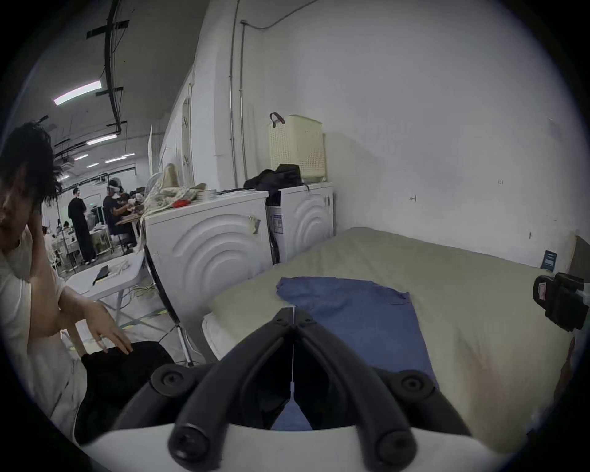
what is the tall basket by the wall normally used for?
it's normally used for holding dirty clothes or other laundry.
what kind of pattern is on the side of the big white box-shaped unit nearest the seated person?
curved, concentric raised ridges
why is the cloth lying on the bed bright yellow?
the cloth on the bed is actually blue, not yellow.
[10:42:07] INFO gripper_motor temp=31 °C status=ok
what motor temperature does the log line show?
31 °C
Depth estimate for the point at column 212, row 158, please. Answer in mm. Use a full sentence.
From the viewpoint of this photo, the point at column 212, row 158 is 1453 millimeters away.
